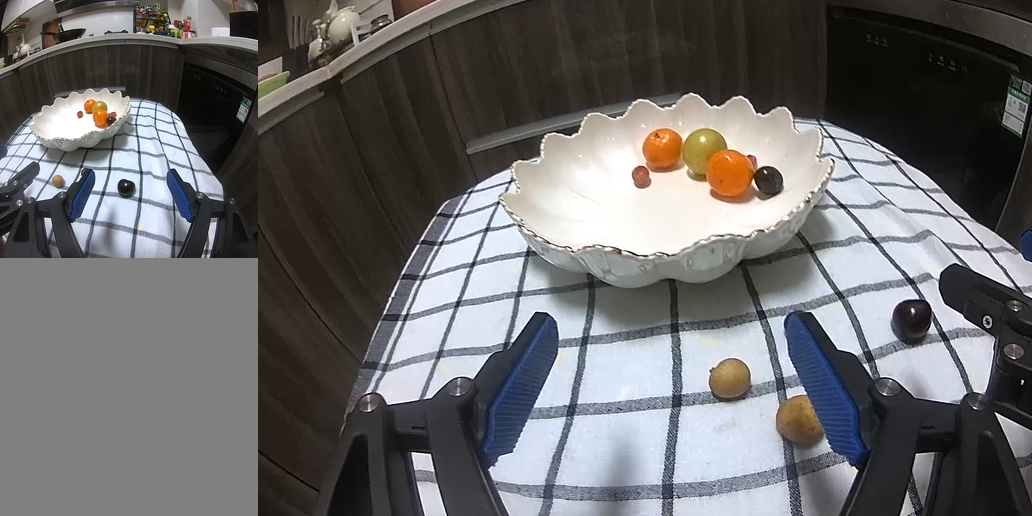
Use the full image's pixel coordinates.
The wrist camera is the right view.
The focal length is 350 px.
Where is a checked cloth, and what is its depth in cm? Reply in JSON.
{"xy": [648, 463], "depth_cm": 15.1}
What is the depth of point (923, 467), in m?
0.113
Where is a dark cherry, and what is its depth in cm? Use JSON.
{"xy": [911, 321], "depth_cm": 17.5}
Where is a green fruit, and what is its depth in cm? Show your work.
Position in the image: (703, 151)
Edges: (687, 168), (715, 130)
Size in the image = sqrt((715 - 687)^2 + (168 - 130)^2) = 47 px
Real size ≈ 4.9 cm
Distance from the camera = focal length * real size / size in the image = 350 * 4.9 / 47 = 36.5 cm
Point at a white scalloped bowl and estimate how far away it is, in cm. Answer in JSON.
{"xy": [574, 201], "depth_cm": 34.5}
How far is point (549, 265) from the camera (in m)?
0.290
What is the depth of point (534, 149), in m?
0.847
